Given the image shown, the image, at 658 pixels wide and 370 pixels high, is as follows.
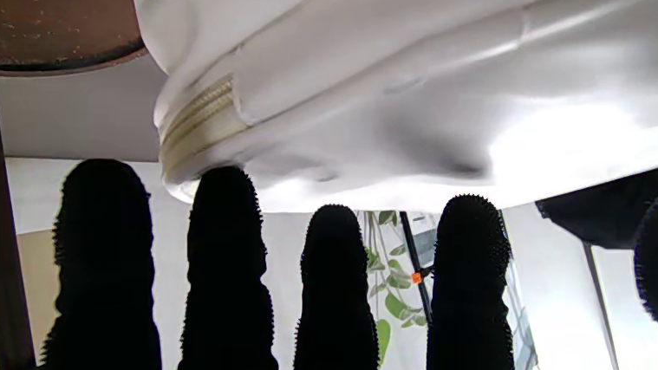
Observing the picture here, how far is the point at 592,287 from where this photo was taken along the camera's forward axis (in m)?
3.43

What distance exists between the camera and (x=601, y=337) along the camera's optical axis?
3513 mm

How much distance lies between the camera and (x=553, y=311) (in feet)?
11.49

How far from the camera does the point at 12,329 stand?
7.71 inches

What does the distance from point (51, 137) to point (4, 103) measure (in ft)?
0.31

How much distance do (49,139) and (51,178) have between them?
75mm

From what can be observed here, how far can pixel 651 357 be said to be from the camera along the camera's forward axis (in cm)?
346.8

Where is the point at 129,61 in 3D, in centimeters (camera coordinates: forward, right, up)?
(24.5, -10.5, 6.5)

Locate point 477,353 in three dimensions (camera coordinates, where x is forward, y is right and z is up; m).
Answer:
(0.109, 0.034, -0.039)

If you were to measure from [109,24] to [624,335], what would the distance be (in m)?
4.10

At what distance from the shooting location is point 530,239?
339.0 cm

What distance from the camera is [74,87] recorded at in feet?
0.93

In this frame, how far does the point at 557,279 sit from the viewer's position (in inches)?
135.47

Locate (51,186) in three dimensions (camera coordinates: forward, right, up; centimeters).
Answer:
(43.6, -26.6, -0.2)

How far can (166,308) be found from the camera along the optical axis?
1.700 ft
